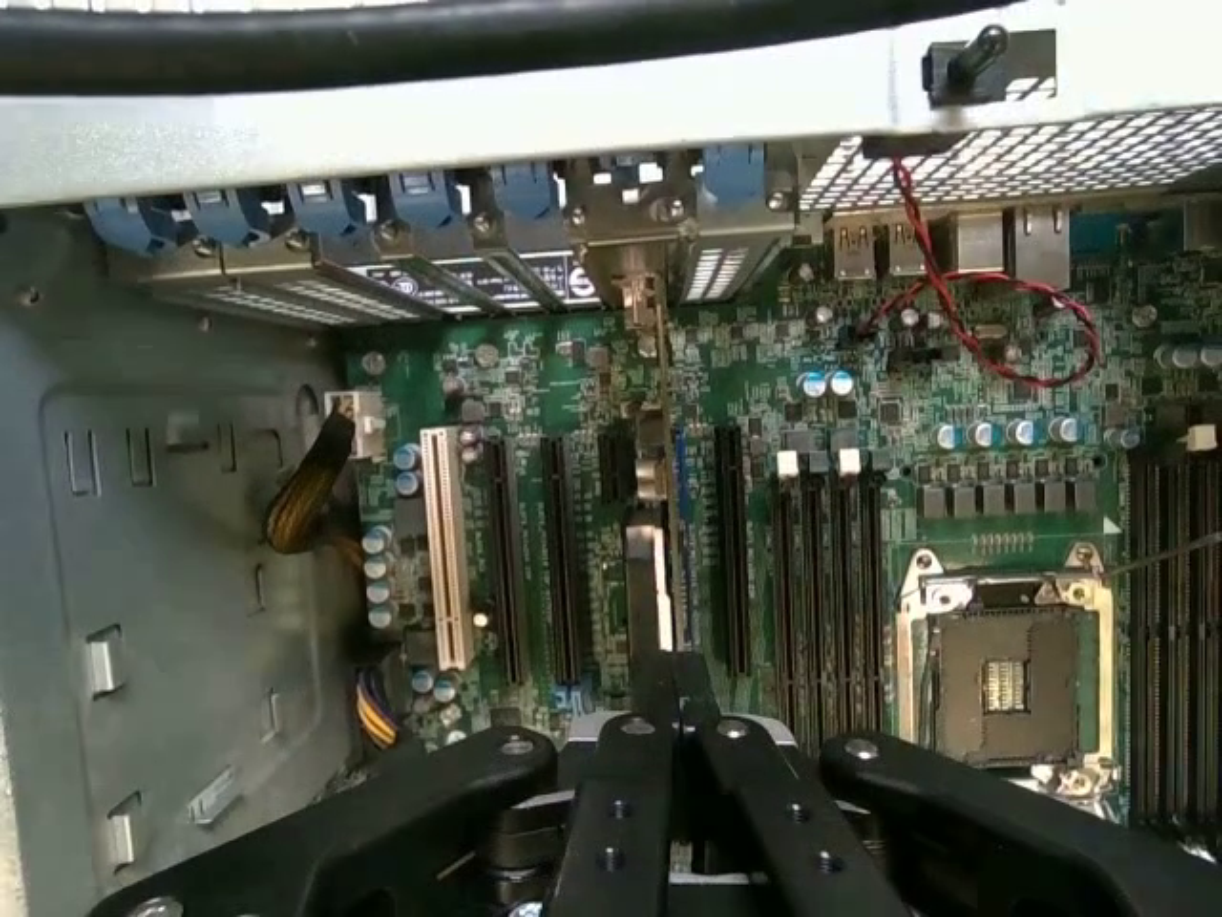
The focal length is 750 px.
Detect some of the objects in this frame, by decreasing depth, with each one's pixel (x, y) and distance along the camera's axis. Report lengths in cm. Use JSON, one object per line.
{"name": "black pcie slot", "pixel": [569, 606], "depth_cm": 27.2}
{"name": "black pcie slot", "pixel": [506, 558], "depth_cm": 27.1}
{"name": "black pcie slot", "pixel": [787, 654], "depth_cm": 27.0}
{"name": "black pcie slot", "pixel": [734, 598], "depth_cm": 26.9}
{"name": "white pci slot", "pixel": [440, 447], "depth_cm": 26.0}
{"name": "green motherboard", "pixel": [816, 459], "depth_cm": 24.9}
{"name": "blue plastic clip", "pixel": [144, 228], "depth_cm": 14.8}
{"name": "blue plastic clip", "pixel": [230, 216], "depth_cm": 14.7}
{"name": "blue plastic clip", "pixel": [327, 207], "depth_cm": 14.6}
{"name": "blue plastic clip", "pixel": [524, 191], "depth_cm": 14.5}
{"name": "blue plastic clip", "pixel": [424, 199], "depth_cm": 14.5}
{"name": "blue plastic clip", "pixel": [734, 174], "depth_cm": 14.2}

